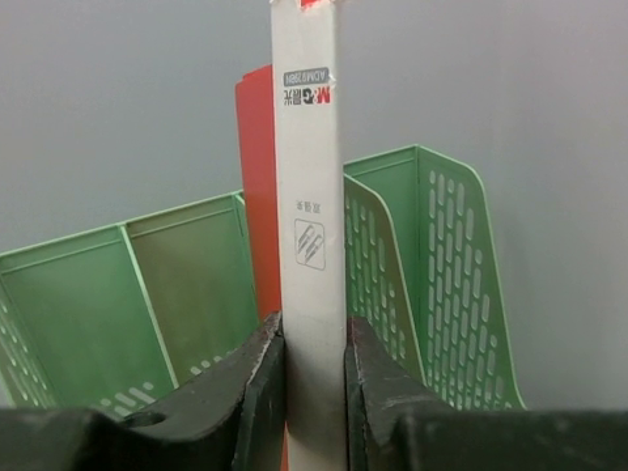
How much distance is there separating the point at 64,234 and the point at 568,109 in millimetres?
433

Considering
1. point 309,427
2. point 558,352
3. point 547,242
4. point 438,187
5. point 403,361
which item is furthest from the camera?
point 558,352

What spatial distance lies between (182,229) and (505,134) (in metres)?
0.29

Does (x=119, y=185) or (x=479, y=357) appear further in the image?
(x=119, y=185)

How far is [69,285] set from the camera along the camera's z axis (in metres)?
0.35

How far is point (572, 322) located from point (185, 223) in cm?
37.5

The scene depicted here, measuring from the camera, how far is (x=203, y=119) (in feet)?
1.73

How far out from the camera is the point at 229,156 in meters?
0.56

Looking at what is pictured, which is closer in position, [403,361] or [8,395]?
[8,395]

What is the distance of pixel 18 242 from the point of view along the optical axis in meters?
0.42

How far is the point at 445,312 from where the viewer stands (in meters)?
0.46

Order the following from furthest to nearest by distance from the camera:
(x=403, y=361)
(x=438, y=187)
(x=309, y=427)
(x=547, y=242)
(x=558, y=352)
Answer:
(x=558, y=352)
(x=547, y=242)
(x=438, y=187)
(x=403, y=361)
(x=309, y=427)

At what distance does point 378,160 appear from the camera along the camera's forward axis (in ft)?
1.38

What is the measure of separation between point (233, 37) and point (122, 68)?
0.12 metres

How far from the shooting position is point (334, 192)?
10.4 cm

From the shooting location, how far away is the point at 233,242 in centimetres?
39.1

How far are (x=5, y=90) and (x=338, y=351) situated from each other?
0.39 metres

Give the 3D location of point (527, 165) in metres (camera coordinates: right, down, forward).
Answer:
(0.192, -0.063, 0.455)

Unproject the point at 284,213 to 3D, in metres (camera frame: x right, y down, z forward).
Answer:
(-0.006, -0.005, 0.115)

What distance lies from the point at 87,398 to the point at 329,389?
13.25 inches

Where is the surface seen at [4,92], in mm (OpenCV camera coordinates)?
(-226, -104, 391)

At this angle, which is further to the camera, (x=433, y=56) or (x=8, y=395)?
(x=433, y=56)

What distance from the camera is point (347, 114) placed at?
0.56 metres
